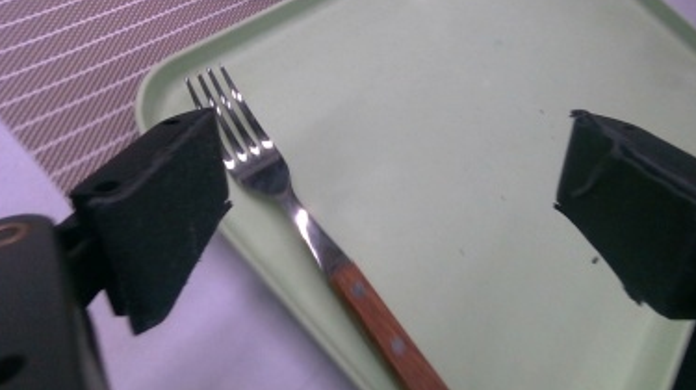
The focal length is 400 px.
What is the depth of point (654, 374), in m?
0.19
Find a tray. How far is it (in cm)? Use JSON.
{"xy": [416, 71], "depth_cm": 23.5}
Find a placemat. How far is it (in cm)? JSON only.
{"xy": [86, 12], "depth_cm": 19.4}
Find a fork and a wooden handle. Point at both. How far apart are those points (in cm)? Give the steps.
Fork: pixel (257, 168), depth ≈ 18.1 cm
Wooden handle: pixel (412, 370), depth ≈ 15.9 cm
Difference across the image ≈ 10.5 cm
Depth difference = 18.1 - 15.9 = 2.2 cm
Straight-line distance = √(difference across the image² + depth difference²) = √(10.5² + 2.2²) = 10.7 cm
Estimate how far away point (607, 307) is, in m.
0.21
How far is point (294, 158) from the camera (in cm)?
19.1
